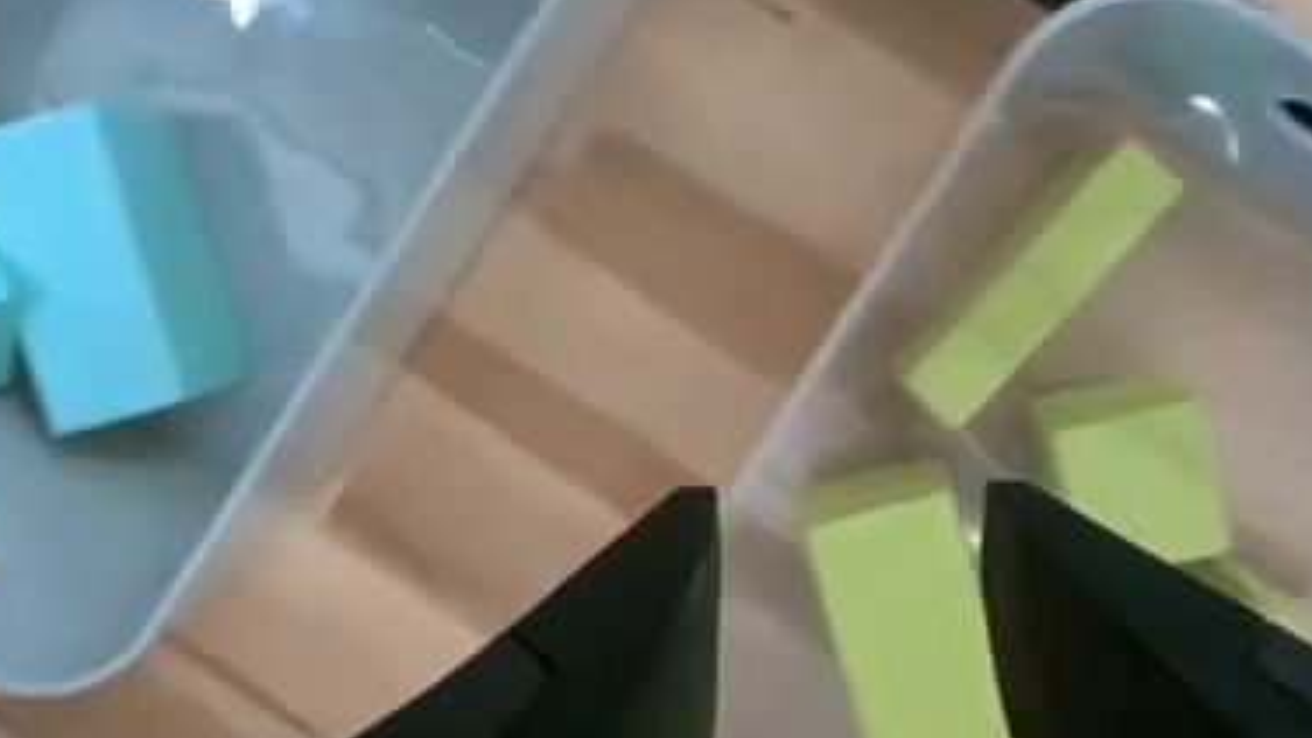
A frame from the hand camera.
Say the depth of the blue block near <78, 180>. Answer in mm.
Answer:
I'd estimate 217 mm.
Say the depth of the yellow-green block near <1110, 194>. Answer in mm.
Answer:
I'd estimate 207 mm.
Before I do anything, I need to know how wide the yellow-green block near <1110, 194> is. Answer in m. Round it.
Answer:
0.02 m, roughly.
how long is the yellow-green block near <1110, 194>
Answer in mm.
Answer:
Around 61 mm long.
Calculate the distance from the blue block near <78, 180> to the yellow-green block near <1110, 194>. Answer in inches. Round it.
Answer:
Straight line: 8 in.
